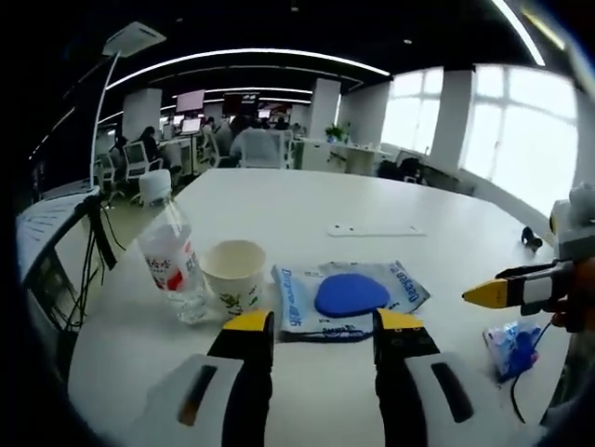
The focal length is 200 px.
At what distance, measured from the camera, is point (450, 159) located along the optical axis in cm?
234.3

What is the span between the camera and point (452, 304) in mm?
267

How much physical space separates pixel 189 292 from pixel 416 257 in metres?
0.413

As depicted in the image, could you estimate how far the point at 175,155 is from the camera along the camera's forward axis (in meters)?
2.447

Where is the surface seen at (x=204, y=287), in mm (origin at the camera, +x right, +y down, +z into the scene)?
(-124, 63, 185)

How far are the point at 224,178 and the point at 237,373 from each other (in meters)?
0.780

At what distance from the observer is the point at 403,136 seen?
342.8cm

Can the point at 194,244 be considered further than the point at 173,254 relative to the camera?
Yes

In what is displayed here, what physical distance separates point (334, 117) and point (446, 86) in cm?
347.3

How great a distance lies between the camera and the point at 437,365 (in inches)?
2.01

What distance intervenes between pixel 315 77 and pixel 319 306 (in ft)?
20.774

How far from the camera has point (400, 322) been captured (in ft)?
0.295

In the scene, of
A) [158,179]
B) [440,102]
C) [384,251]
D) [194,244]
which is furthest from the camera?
[440,102]

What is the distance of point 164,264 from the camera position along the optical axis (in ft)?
0.465

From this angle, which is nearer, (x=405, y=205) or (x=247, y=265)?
(x=247, y=265)

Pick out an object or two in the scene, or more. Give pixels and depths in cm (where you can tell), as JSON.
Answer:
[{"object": "long white strip", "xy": [374, 230], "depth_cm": 47.3}, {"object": "white table", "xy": [308, 200], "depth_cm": 58.9}, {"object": "clear water bottle", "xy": [170, 251]}, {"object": "white-and-blue packet", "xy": [296, 303], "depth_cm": 23.7}, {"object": "paper cup", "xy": [232, 274]}]

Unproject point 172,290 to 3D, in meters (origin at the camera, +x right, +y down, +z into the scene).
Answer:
(-0.146, 0.061, 0.153)

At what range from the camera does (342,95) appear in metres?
5.788
